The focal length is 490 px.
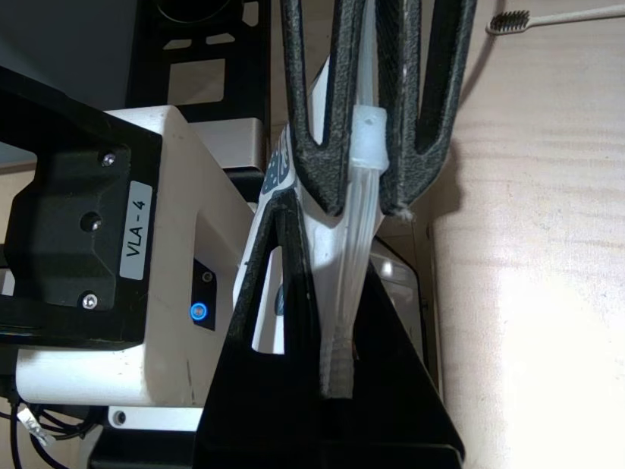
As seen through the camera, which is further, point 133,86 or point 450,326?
point 133,86

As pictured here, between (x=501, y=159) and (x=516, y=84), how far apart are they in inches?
2.18

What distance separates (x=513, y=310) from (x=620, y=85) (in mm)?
160

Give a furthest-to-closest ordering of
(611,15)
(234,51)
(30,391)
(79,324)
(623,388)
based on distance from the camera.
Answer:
(234,51), (611,15), (623,388), (30,391), (79,324)

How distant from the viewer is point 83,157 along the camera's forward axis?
197mm

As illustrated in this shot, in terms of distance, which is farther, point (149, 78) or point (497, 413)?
point (149, 78)

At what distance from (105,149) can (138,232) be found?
0.126ft

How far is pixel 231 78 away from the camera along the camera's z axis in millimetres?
494

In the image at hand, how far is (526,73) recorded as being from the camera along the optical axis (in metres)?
0.338

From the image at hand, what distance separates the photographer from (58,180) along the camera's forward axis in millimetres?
193

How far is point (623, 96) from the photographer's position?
322 mm

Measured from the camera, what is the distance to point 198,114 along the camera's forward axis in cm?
48.7

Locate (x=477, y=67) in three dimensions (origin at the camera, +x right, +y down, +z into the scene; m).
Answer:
(0.112, -0.115, 0.345)

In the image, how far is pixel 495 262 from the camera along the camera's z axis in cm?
30.8

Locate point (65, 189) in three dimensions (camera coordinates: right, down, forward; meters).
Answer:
(-0.102, -0.019, 0.191)

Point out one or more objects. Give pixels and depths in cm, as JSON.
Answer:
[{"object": "slim white toothbrush", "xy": [592, 14], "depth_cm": 33.7}]

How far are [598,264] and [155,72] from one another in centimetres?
44.4

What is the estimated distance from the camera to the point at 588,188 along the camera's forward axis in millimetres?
310
